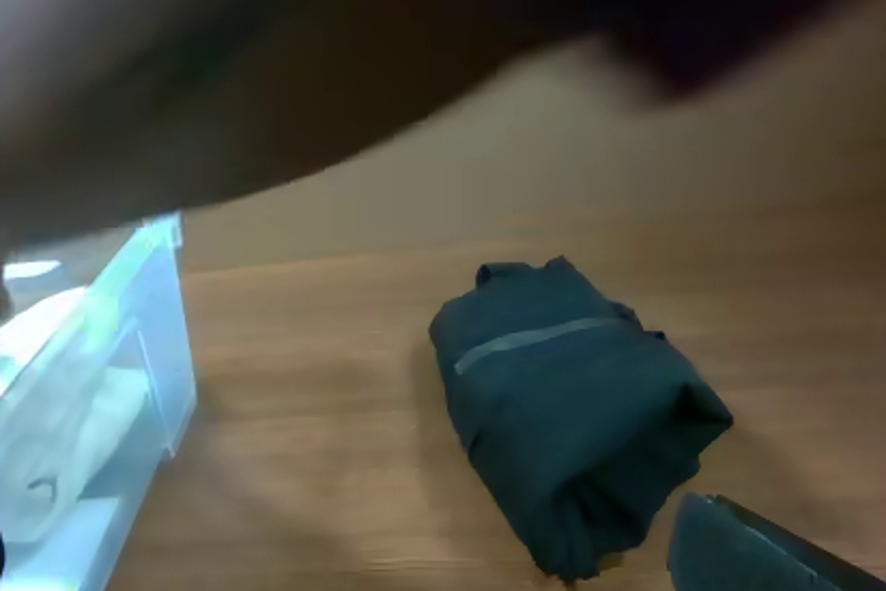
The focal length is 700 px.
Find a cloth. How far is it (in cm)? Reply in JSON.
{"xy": [590, 413], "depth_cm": 29.1}
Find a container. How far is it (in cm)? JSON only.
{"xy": [108, 368], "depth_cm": 32.8}
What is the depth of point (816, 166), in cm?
59.4
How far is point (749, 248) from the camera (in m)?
0.548
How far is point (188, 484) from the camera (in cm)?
38.5
